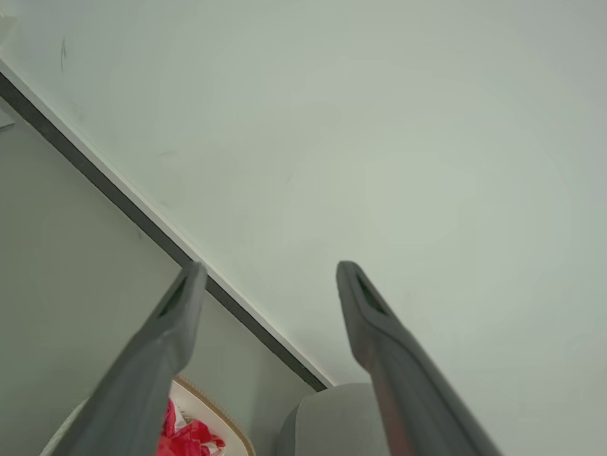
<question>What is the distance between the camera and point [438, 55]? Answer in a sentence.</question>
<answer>The distance from the camera to point [438, 55] is 60.5 centimeters.</answer>
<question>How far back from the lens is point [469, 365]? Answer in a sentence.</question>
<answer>Relative to the camera, point [469, 365] sits at a depth of 97.5 centimeters.</answer>
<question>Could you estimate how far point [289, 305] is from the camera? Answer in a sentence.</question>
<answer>The picture puts point [289, 305] at a depth of 88.0 centimeters.</answer>
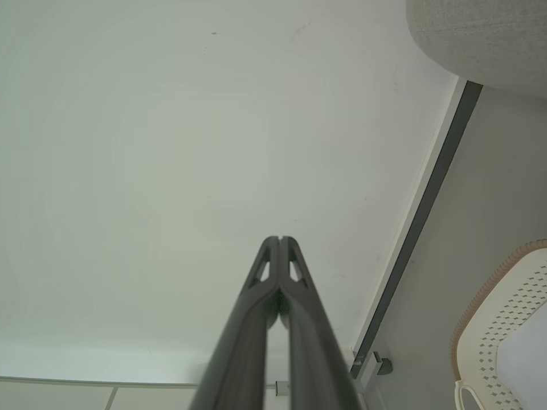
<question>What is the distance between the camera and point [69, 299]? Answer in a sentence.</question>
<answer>The distance from the camera to point [69, 299] is 87.0 centimeters.</answer>
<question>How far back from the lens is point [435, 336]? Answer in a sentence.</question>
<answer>Relative to the camera, point [435, 336] sits at a depth of 69.3 centimeters.</answer>
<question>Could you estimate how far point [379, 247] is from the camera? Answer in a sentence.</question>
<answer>The picture puts point [379, 247] at a depth of 82.6 centimeters.</answer>
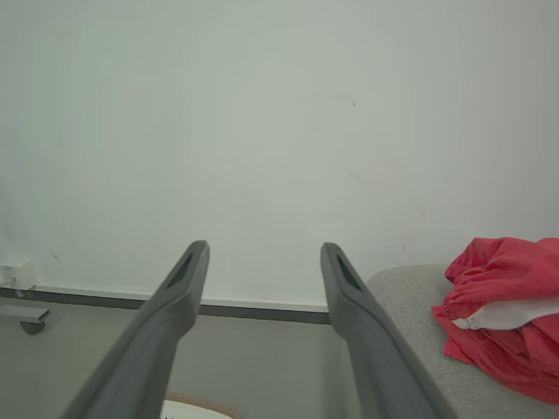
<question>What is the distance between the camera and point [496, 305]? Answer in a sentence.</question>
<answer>The distance from the camera to point [496, 305] is 25.4 centimeters.</answer>
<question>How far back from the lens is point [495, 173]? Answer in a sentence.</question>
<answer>Relative to the camera, point [495, 173] sits at a depth of 64.2 centimeters.</answer>
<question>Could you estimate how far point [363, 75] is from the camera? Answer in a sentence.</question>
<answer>The picture puts point [363, 75] at a depth of 61.2 centimeters.</answer>
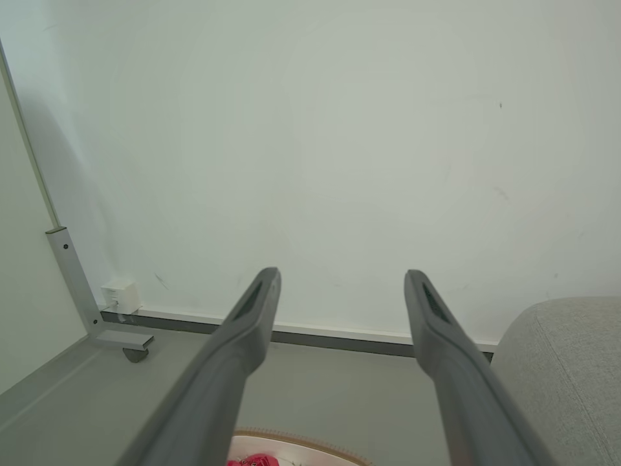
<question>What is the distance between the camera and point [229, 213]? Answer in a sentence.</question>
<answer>The distance from the camera to point [229, 213] is 82.0 centimeters.</answer>
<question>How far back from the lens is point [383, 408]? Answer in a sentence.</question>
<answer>Relative to the camera, point [383, 408] sits at a depth of 64.8 centimeters.</answer>
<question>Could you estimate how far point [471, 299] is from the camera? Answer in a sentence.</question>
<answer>The picture puts point [471, 299] at a depth of 68.4 centimeters.</answer>
